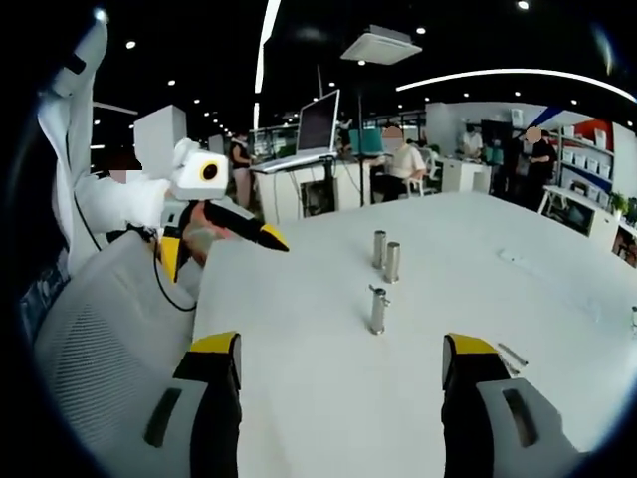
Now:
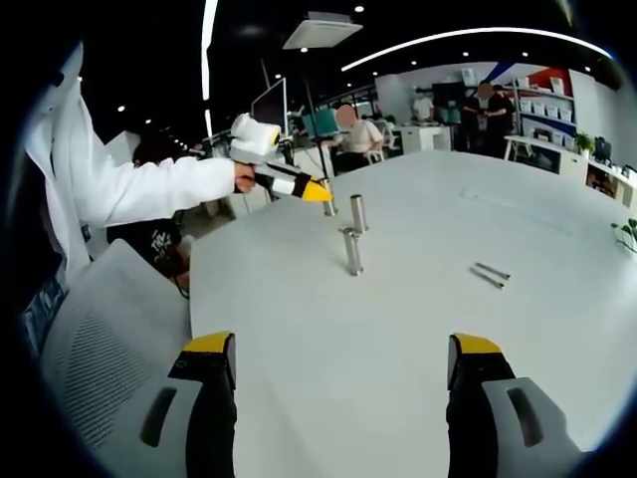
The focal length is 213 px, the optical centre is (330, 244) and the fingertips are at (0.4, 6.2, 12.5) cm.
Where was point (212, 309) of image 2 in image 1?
[221, 325]
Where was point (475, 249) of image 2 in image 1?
[498, 323]
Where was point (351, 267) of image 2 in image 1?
[373, 324]
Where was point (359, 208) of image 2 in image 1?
[394, 258]
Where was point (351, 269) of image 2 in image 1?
[372, 326]
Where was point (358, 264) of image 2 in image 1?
[380, 322]
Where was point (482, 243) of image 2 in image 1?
[506, 318]
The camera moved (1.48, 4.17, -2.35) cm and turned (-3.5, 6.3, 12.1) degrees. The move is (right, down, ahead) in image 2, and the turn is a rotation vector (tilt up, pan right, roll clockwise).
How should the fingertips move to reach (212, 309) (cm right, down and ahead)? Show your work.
Match in image 1: (221, 325)
Lens distortion: too large to triangulate
Estimated depth ~ 26.3 cm
Right of the camera ~ -17.0 cm
Down from the camera ~ 9.4 cm
Offset = (right, down, depth) - fingertips = (-17.0, 9.4, 26.3) - (0.4, 6.2, 12.5) = (-17.4, 3.2, 13.8) cm
Between the fingers? no
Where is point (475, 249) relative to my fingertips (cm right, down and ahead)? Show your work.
Match in image 1: (498, 323)
Lens distortion: too large to triangulate
Estimated depth ~ 25.3 cm
Right of the camera ~ 20.8 cm
Down from the camera ~ 0.8 cm
Offset = (right, down, depth) - fingertips = (20.8, 0.8, 25.3) - (0.4, 6.2, 12.5) = (20.4, -5.4, 12.8) cm
Between the fingers? no
